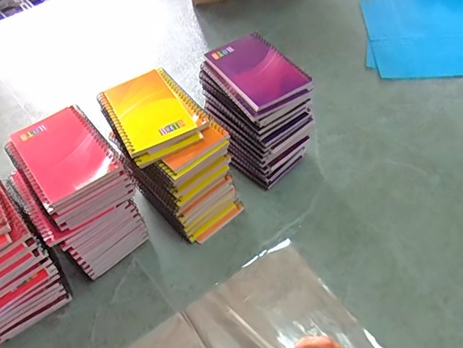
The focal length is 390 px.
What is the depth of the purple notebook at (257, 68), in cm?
49.1
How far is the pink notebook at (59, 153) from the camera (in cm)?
43.9
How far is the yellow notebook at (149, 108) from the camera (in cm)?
47.3
